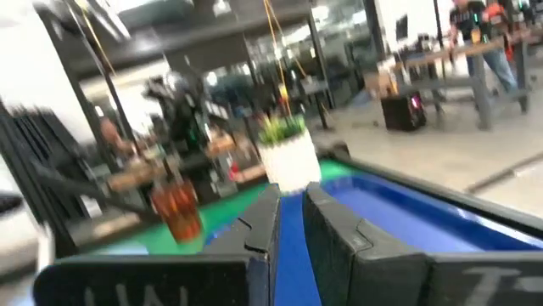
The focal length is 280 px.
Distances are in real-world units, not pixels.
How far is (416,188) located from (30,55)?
4.232 metres

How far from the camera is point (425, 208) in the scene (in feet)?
1.395

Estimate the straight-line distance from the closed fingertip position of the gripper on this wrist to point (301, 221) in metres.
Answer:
0.430

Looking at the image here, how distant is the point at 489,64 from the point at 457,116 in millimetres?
711

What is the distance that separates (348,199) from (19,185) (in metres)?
0.728

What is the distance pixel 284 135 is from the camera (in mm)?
649

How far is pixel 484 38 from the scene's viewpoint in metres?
2.637

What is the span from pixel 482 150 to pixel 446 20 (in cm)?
175.6

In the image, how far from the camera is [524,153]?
203.1cm

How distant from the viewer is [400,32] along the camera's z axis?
3512 millimetres

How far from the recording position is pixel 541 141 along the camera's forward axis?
2.124 meters

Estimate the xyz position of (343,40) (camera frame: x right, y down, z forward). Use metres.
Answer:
(1.261, -1.896, 4.753)

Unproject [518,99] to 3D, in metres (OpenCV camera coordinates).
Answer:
(2.611, -0.536, 2.867)

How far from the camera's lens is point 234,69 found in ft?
14.624

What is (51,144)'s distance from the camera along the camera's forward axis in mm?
3361

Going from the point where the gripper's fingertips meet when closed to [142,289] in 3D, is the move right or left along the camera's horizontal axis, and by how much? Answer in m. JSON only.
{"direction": "left", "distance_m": 0.027}

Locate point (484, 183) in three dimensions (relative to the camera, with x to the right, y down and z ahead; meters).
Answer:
(1.438, 0.221, 1.836)

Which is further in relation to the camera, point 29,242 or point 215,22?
point 215,22

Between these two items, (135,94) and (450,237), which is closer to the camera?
(450,237)

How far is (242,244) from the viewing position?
0.201 feet

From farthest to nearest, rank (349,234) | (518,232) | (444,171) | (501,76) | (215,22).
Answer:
(215,22) > (501,76) > (444,171) > (518,232) > (349,234)

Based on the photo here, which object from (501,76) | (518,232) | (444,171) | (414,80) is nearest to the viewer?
(518,232)

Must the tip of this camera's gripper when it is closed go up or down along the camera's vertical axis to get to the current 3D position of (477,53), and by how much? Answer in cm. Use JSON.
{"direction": "up", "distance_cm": 91.3}

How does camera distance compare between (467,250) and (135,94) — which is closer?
(467,250)

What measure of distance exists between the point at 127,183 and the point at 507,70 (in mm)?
3547

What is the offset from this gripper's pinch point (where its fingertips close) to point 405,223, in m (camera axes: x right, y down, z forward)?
(0.198, 0.095, 0.314)

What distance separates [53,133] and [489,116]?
486.2cm
